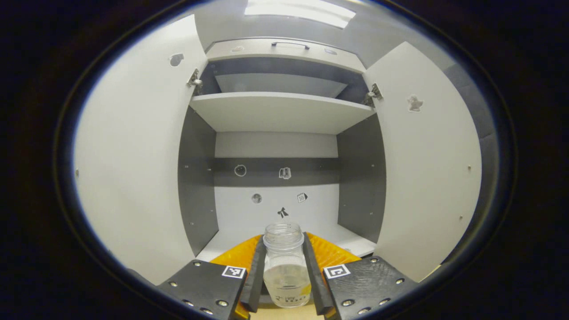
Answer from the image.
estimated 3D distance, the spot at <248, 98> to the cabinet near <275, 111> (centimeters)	10.1
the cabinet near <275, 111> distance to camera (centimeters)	37.2
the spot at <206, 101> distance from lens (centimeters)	27.3
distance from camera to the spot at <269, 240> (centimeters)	10.9
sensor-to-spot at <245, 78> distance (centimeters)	38.7
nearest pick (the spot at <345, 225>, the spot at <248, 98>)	spot at <248, 98>
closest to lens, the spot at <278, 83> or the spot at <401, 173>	spot at <401, 173>
